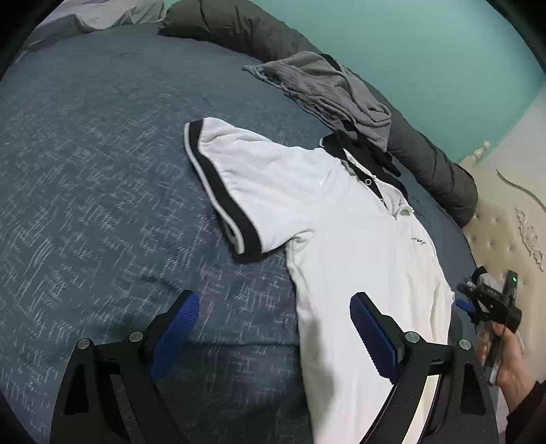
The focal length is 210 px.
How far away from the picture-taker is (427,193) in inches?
28.37

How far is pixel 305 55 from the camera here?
1.369 ft

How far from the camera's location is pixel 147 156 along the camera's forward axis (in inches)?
5.57

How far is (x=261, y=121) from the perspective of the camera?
27.6 centimetres

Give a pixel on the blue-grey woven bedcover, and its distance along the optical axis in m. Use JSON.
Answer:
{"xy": [102, 170], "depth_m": 0.112}

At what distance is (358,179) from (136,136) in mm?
322

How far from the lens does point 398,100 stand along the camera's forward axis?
777 millimetres

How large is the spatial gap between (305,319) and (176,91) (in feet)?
1.01

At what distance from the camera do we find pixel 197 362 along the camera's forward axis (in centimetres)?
9.8

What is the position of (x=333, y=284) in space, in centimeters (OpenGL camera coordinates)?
(5.3, -4.4, -17.3)

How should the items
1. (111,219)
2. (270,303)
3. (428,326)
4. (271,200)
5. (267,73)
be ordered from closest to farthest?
(111,219)
(270,303)
(271,200)
(428,326)
(267,73)

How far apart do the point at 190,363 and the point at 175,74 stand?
379 millimetres

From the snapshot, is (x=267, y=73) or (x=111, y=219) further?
(x=267, y=73)

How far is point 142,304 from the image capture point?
96 mm

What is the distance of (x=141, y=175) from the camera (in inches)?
5.18

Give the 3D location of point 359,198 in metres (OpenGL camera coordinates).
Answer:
(0.126, 0.050, -0.283)

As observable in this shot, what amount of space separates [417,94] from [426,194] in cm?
58.2

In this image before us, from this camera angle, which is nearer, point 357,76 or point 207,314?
point 207,314
